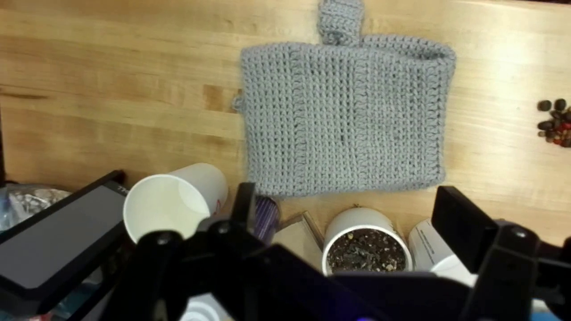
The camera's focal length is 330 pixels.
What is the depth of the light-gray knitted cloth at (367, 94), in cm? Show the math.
True span ≈ 20.4 cm
Opposite edges: (234, 102), (448, 90)
Apparent span = √((448 - 234)² + (102 - 90)²) = 214 px
Distance from the camera = focal length × true span / apparent span = 330 × 20.4 / 214 = 31.5 cm
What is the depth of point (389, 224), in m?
0.322
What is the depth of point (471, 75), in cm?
30.6
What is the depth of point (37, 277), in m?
0.223
